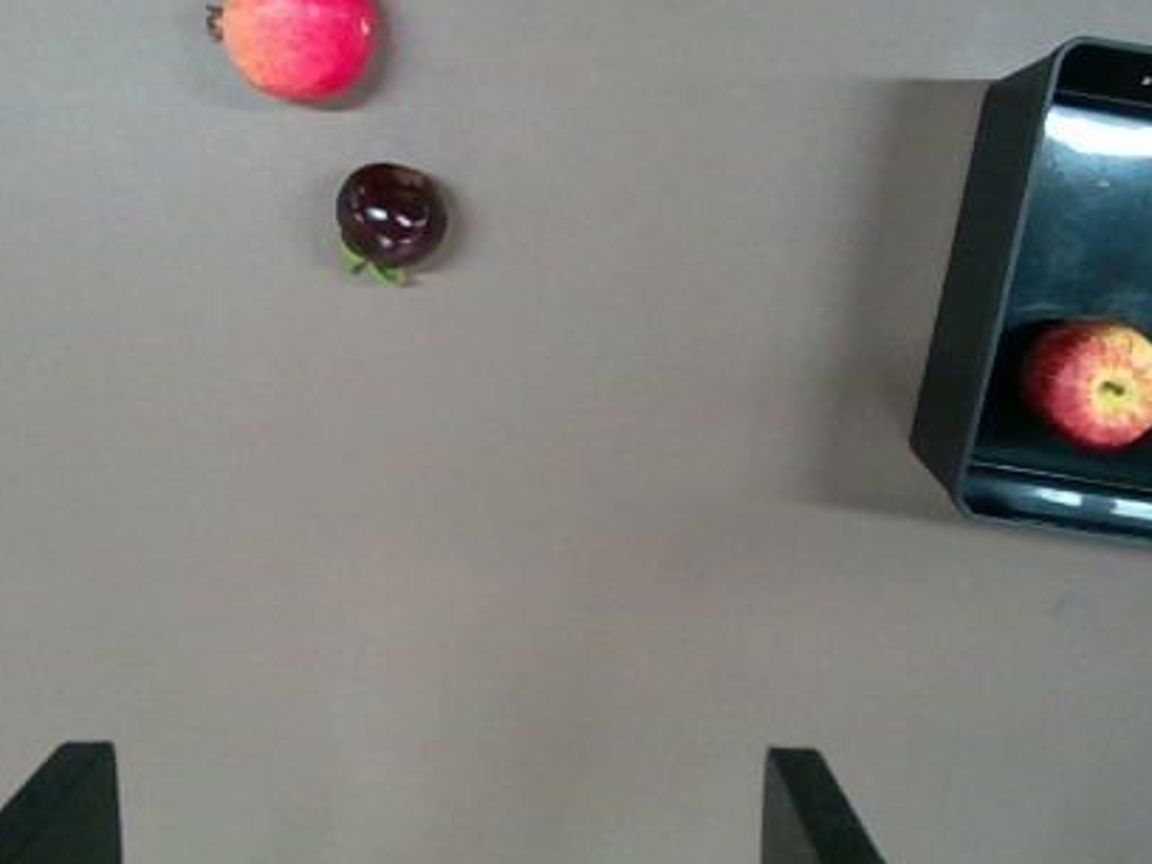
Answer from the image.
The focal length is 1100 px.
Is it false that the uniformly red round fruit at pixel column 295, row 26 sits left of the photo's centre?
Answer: No
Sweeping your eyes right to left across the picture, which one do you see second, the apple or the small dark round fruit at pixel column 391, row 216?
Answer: The small dark round fruit
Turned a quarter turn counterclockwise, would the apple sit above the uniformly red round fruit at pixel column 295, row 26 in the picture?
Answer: Yes
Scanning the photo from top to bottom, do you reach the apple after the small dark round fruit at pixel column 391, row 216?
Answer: Yes
